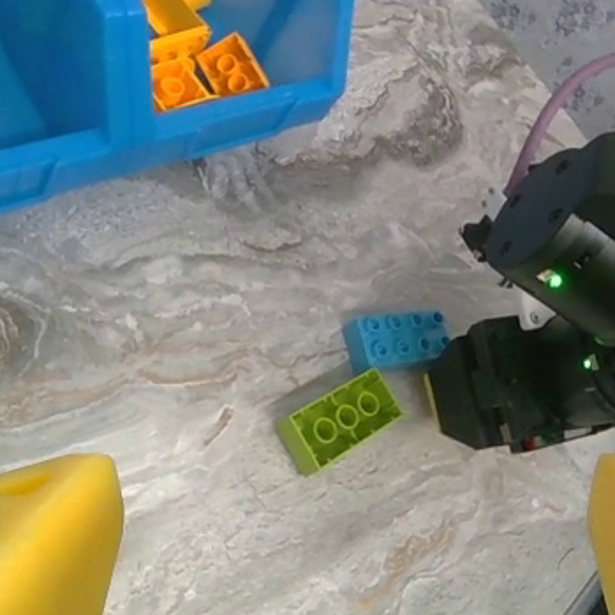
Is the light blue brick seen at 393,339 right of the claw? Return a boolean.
true
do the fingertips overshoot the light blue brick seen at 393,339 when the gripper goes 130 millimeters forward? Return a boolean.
false
